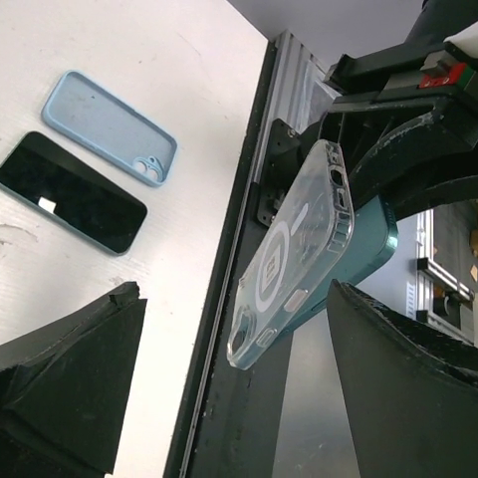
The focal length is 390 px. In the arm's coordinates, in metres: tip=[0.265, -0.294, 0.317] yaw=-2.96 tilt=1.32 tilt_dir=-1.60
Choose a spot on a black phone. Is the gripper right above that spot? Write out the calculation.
Black phone: pixel (40, 173)
Spot straight below the gripper: (40, 345)
Offset right in the image ≈ -0.033 m
Offset up in the image ≈ 0.162 m
Image right, in the arm's axes = (cos(yaw), sin(yaw)) = (cos(-2.96), sin(-2.96)) = (-0.984, -0.181)
Image up, in the arm's axes = (-sin(yaw), cos(yaw)) = (0.181, -0.984)
Move = offset right × image right + offset up × image up = -0.033 × (-0.984, -0.181) + 0.162 × (0.181, -0.984) = (0.062, -0.153) m
New position = tip + move = (0.265, -0.294) + (0.062, -0.153) = (0.327, -0.447) m
Length of the move = √(0.062² + (-0.153)²) = 0.165 m
Lined up (within 0.02 m)? 0.165 ≥ 0.02, so no
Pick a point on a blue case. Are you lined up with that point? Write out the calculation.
Blue case: pixel (82, 110)
Spot straight below the gripper: (40, 345)
Offset right in the image ≈ -0.008 m (as if seen from straight overhead; perspective puts the point's pixel right of the landing spot)
Offset up in the image ≈ 0.252 m
Image right, in the arm's axes = (cos(yaw), sin(yaw)) = (cos(-2.96), sin(-2.96)) = (-0.984, -0.181)
Image up, in the arm's axes = (-sin(yaw), cos(yaw)) = (0.181, -0.984)
Move = offset right × image right + offset up × image up = -0.008 × (-0.984, -0.181) + 0.252 × (0.181, -0.984) = (0.053, -0.247) m
New position = tip + move = (0.265, -0.294) + (0.053, -0.247) = (0.318, -0.541) m
Length of the move = √(0.053² + (-0.247)²) = 0.253 m
Lined up (within 0.02 m)? 0.253 ≥ 0.02, so no
